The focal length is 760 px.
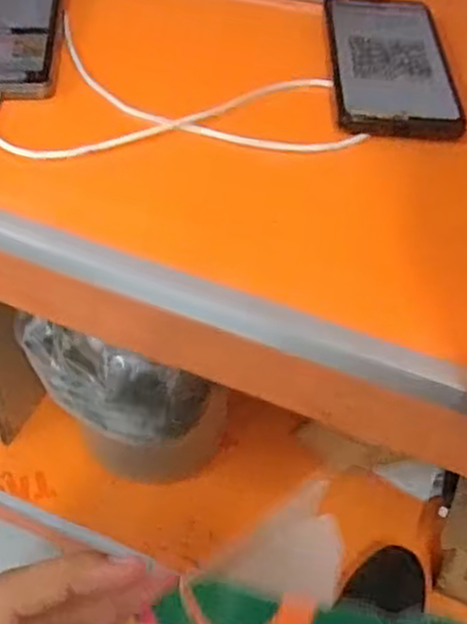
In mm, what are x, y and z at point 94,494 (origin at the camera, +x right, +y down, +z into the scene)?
(-197, 258, 1057)

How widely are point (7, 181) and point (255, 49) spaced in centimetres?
23.2

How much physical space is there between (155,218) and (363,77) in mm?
171

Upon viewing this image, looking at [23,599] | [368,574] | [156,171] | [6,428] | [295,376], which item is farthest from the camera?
[6,428]

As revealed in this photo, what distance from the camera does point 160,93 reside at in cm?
52.8

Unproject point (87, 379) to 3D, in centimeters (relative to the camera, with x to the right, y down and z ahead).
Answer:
(-15.9, 7.3, 81.7)

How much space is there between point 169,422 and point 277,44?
43.5 centimetres

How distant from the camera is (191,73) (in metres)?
0.55

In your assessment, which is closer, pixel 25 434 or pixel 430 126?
pixel 430 126

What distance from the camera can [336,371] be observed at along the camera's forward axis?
398 mm

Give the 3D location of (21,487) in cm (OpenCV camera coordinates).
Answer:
(-30.5, 25.2, 106.8)

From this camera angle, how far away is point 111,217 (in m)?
0.44

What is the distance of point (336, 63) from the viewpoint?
1.681ft

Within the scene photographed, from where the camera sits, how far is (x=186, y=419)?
0.86 m

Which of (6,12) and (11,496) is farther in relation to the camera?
(11,496)

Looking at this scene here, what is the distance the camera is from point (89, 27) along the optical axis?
562 mm

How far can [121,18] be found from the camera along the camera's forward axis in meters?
0.57

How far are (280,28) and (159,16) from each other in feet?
0.30

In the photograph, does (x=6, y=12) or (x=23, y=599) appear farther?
(x=6, y=12)

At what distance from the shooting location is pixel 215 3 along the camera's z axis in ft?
1.97

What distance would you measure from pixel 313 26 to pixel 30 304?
311mm

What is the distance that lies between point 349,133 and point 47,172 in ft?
0.61

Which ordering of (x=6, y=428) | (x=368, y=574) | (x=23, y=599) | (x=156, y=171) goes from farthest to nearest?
1. (x=6, y=428)
2. (x=368, y=574)
3. (x=156, y=171)
4. (x=23, y=599)
